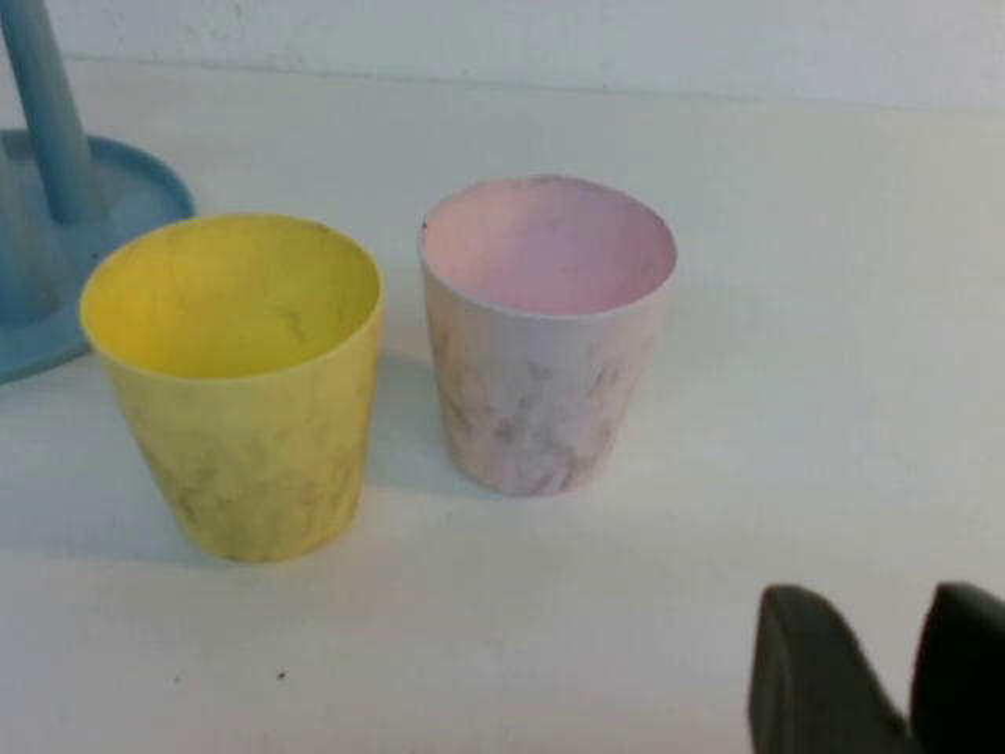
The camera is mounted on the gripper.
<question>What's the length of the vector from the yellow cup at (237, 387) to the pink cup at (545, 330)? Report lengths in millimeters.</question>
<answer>80 millimeters</answer>
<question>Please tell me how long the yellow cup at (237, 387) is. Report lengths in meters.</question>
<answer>0.102 meters</answer>
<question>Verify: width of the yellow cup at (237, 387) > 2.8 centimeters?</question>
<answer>yes</answer>
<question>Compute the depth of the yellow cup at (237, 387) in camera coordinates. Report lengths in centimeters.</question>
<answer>22.5 centimeters</answer>
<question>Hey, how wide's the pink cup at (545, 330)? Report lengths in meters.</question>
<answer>0.067 meters</answer>
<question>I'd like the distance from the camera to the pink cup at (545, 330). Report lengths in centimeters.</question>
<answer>25.2 centimeters</answer>
